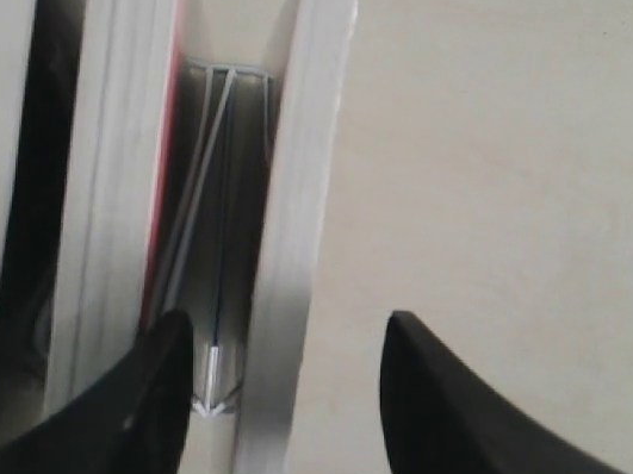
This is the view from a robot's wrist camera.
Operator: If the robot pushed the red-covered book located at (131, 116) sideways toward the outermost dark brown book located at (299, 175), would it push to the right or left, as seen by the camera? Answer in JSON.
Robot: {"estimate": "right"}
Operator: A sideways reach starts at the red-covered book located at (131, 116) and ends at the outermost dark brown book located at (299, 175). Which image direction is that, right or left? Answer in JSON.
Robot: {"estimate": "right"}
